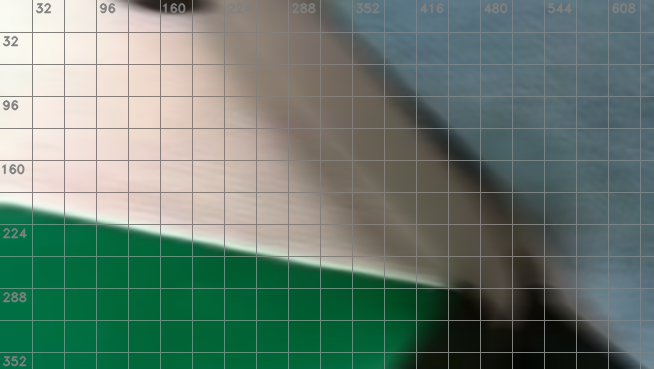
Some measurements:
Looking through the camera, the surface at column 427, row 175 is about 0.098 m away.
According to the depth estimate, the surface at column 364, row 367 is 0.109 m from the camera.
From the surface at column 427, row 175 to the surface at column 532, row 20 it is 0.025 m.
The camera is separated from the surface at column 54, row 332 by 0.096 m.
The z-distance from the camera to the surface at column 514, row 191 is 0.092 m.
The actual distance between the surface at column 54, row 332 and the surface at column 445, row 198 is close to 0.054 m.
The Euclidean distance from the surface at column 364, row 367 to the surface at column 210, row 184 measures 0.036 m.
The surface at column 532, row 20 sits 0.084 m from the camera.
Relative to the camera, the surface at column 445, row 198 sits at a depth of 0.099 m.
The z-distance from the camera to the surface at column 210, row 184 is 0.097 m.
